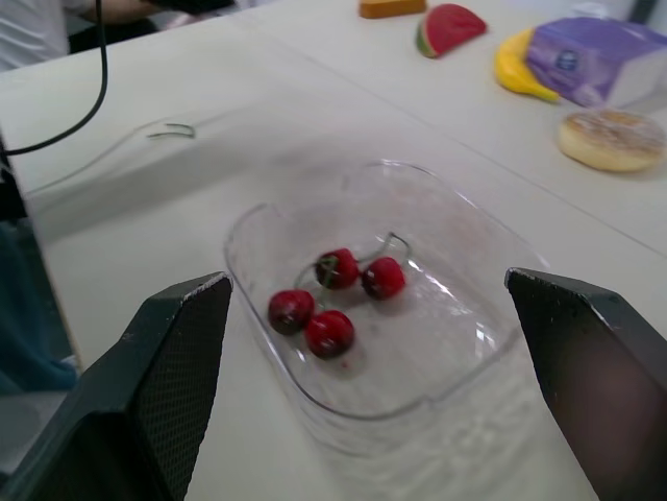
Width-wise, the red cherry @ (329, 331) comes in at 0.03 m.
